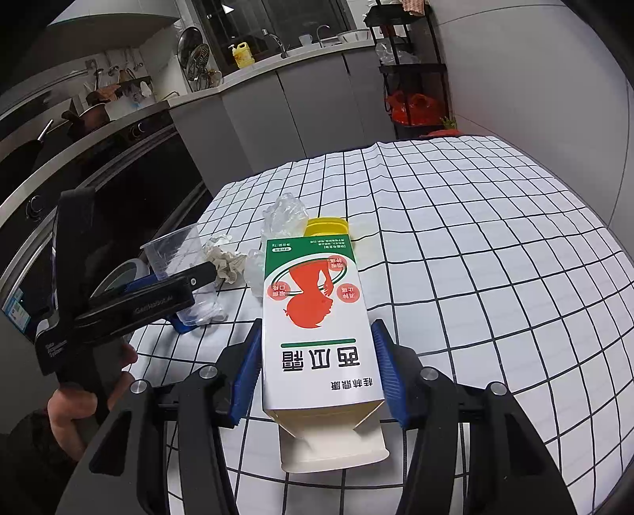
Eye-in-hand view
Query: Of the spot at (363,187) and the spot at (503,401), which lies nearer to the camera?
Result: the spot at (503,401)
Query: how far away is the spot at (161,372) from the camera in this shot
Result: approximately 8.4in
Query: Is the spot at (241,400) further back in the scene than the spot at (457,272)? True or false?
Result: false
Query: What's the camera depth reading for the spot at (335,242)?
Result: approximately 5.5in
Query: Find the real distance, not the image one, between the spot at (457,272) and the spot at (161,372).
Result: approximately 12.7in
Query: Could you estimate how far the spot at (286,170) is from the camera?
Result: approximately 19.3in
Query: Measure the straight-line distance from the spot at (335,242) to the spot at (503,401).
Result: approximately 4.6in
